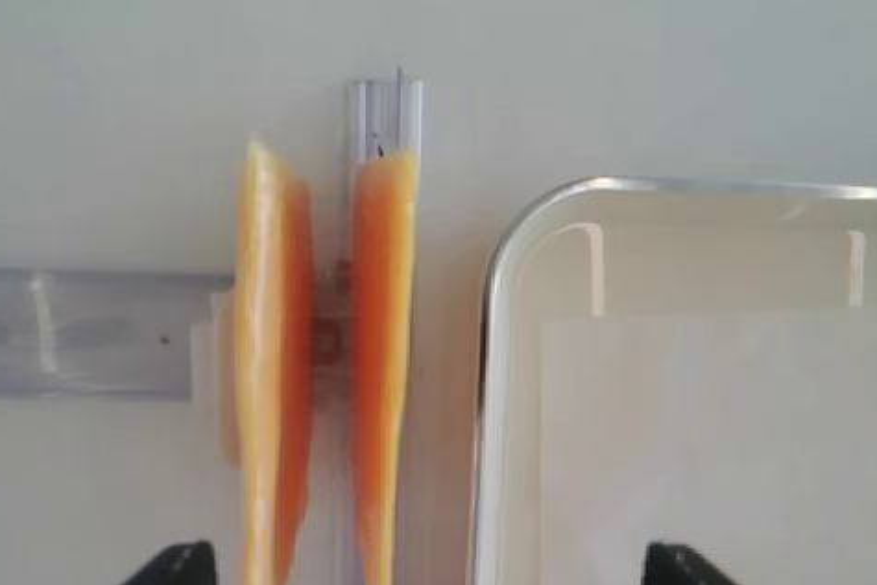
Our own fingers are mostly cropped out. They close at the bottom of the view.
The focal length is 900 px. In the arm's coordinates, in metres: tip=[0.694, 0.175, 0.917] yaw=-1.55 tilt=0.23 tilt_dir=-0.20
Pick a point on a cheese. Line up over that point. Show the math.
Cheese: at (274, 386)
Going straight down, the gripper lands at: (414, 491)
Offset right in the image ≈ -0.025 m
Offset up in the image ≈ 0.021 m
Image right, in the arm's axes = (cos(yaw), sin(yaw)) = (cos(-1.55), sin(-1.55)) = (0.021, -1.000)
Image up, in the arm's axes = (-sin(yaw), cos(yaw)) = (1.000, 0.021)
Move = offset right · image right + offset up · image up = -0.025 · (0.021, -1.000) + 0.021 · (1.000, 0.021) = (0.020, 0.025) m
Target = tip + move = (0.694, 0.175) + (0.020, 0.025) = (0.714, 0.200) m
Distance to move = √(0.020² + 0.025²) = 0.032 m
Lined up before the move (within 0.02 m)? 0.032 ≥ 0.02, so no
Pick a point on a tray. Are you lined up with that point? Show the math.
Tray: at (719, 200)
Going straight down, the gripper lands at: (414, 491)
Offset right in the image ≈ 0.081 m
Offset up in the image ≈ 0.054 m
Image right, in the arm's axes = (cos(yaw), sin(yaw)) = (cos(-1.55), sin(-1.55)) = (0.021, -1.000)
Image up, in the arm's axes = (-sin(yaw), cos(yaw)) = (1.000, 0.021)
Move = offset right · image right + offset up · image up = 0.081 · (0.021, -1.000) + 0.054 · (1.000, 0.021) = (0.056, -0.080) m
Target = tip + move = (0.694, 0.175) + (0.056, -0.080) = (0.750, 0.095) m
Distance to move = √(0.056² + (-0.080)²) = 0.098 m
Lined up (within 0.02 m)? 0.098 ≥ 0.02, so no
